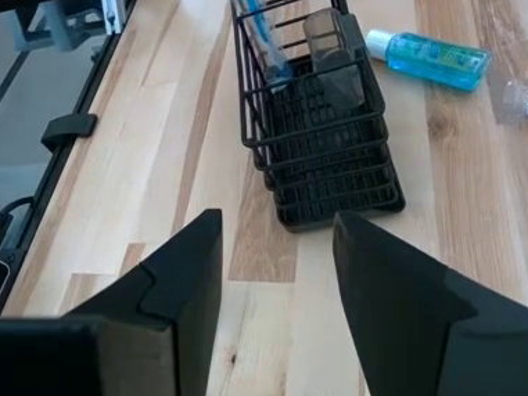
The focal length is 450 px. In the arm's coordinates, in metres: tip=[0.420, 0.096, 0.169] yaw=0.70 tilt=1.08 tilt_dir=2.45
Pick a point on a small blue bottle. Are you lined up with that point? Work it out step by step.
Small blue bottle: at (449, 64)
Where the gripper would land if it went straight down: (364, 386)
Offset right in the image ≈ 0.099 m
Offset up in the image ≈ 0.199 m
Image right, in the arm's axes = (cos(yaw), sin(yaw)) = (cos(0.70), sin(0.70)) = (0.765, 0.644)
Image up, in the arm's axes = (-sin(yaw), cos(yaw)) = (-0.644, 0.765)
Move = offset right * image right + offset up * image up = 0.099 * (0.765, 0.644) + 0.199 * (-0.644, 0.765) = (-0.052, 0.216) m
Target = tip + move = (0.420, 0.096) + (-0.052, 0.216) = (0.368, 0.312) m
Length of the move = sqrt((-0.052)^2 + 0.216^2) = 0.222 m
Lined up (within 0.02 m)? 0.222 >= 0.02, so no
